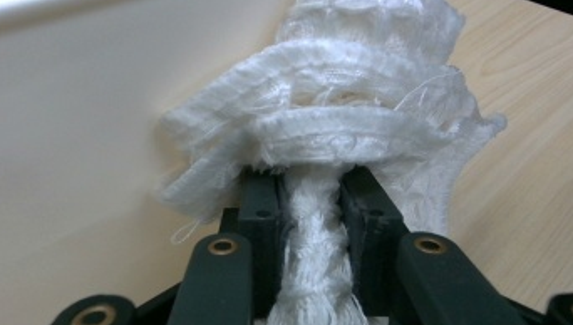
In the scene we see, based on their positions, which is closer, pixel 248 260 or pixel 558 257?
pixel 248 260

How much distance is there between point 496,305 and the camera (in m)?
0.06

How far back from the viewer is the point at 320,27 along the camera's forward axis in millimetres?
97

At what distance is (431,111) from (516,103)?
18.8cm

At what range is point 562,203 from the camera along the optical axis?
0.20 m

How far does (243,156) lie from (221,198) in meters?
0.02

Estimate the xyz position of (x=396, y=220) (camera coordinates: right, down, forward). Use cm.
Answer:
(2.3, 1.2, 7.6)

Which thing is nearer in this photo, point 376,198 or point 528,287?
point 376,198

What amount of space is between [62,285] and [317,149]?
147mm

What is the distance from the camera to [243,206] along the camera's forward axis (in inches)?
3.18

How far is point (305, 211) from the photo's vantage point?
89 millimetres

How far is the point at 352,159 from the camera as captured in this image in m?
0.09

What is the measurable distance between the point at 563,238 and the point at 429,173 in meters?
0.12

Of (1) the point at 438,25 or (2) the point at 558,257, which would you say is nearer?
(1) the point at 438,25

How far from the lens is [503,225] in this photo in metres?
0.19

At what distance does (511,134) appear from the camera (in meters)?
0.24

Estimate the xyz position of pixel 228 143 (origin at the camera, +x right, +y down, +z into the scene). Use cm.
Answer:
(-1.5, -0.5, 9.4)
